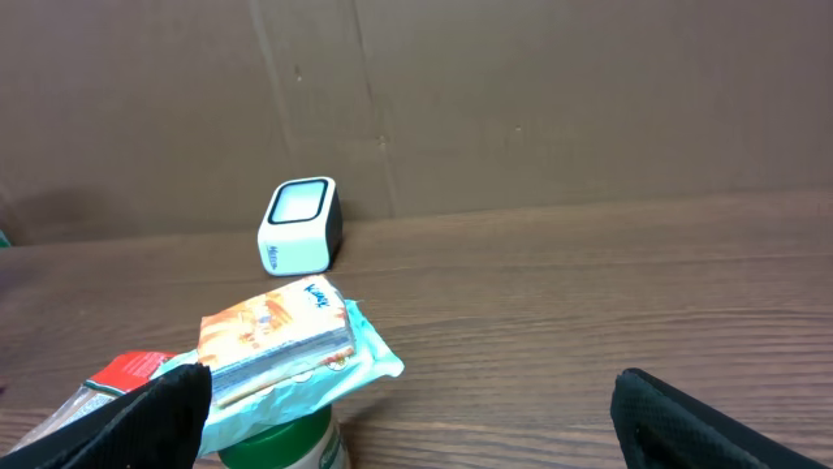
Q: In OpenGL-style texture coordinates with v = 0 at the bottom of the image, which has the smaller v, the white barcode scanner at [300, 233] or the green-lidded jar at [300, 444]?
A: The green-lidded jar
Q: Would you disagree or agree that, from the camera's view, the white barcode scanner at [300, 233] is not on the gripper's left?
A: Disagree
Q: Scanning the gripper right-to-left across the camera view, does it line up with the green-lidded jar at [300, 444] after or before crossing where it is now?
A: After
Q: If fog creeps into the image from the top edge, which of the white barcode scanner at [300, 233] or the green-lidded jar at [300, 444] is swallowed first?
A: The white barcode scanner
